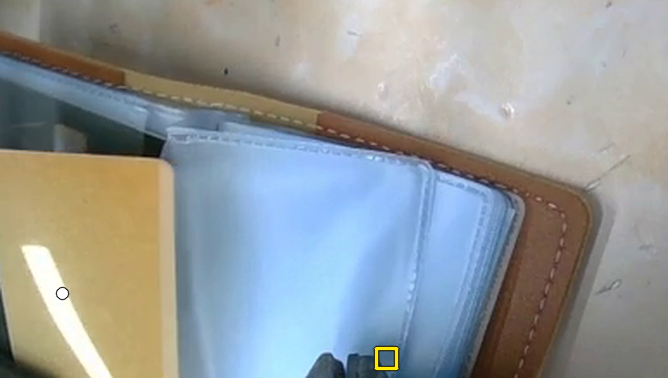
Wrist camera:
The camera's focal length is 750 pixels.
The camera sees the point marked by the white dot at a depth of 15.2 cm.
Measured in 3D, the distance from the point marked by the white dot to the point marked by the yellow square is 6.6 cm.
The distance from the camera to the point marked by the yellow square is 14.2 cm.
